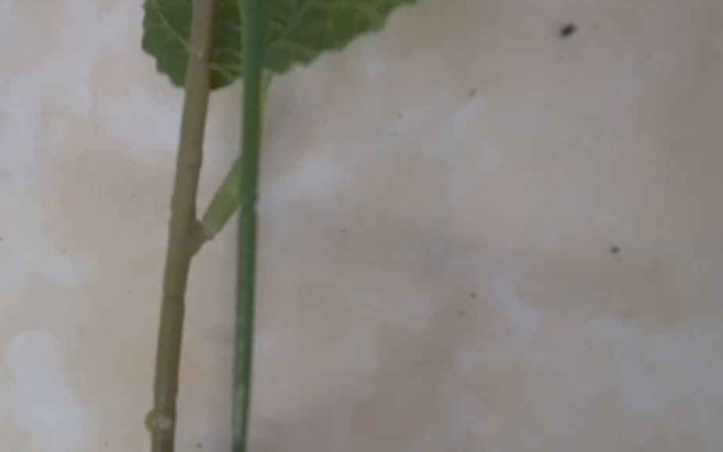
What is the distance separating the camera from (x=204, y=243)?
0.101 metres

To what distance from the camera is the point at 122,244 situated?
0.323 ft

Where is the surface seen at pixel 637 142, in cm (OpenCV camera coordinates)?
(5.0, -1.4, 11.6)

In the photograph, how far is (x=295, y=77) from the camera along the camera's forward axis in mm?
107

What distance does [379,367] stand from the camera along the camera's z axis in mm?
105

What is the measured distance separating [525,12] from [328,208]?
52mm

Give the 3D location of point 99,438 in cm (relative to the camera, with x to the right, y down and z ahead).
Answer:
(-5.3, 4.0, 9.5)

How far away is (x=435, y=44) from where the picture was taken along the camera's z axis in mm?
112

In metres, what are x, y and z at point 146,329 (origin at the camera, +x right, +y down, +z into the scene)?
(-0.043, 0.019, 0.098)

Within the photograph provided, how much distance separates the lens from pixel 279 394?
101 mm

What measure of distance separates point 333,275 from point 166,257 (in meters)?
0.034

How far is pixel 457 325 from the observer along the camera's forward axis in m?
0.108

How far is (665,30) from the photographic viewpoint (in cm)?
11.9

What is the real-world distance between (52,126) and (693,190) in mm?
126

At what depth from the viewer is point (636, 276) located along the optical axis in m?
0.114

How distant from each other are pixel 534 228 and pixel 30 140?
103 mm

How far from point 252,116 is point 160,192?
0.023 metres
